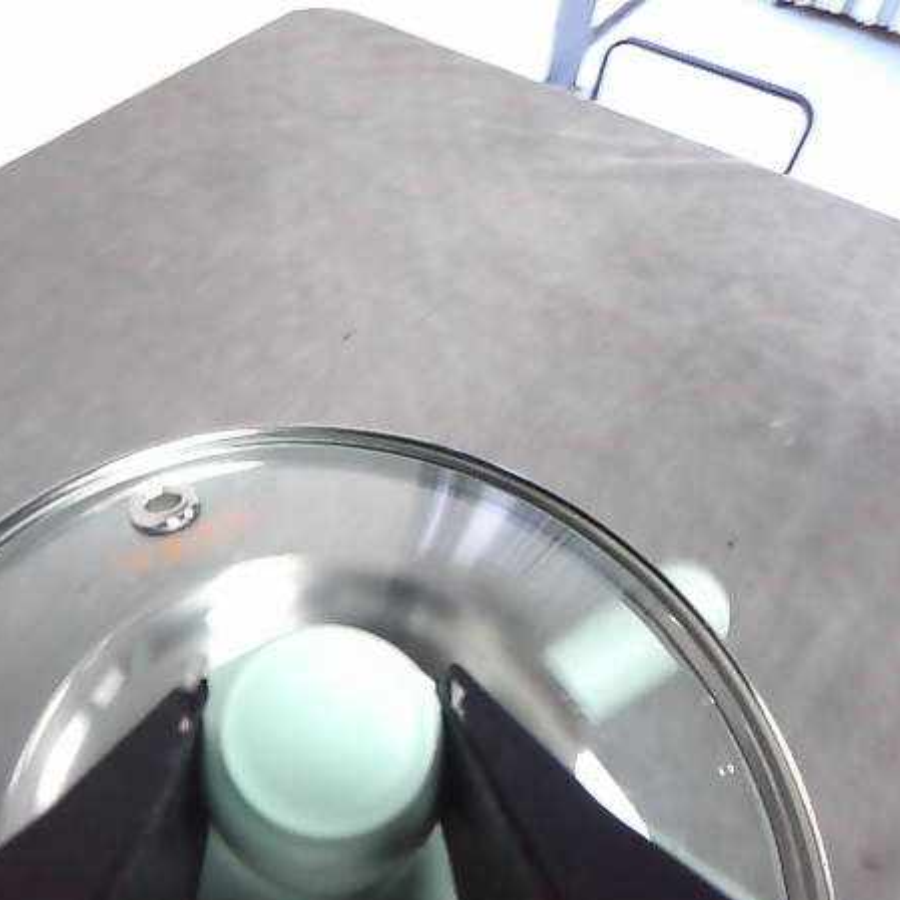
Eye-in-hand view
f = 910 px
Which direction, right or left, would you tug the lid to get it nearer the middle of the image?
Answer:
right
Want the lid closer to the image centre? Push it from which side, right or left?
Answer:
left
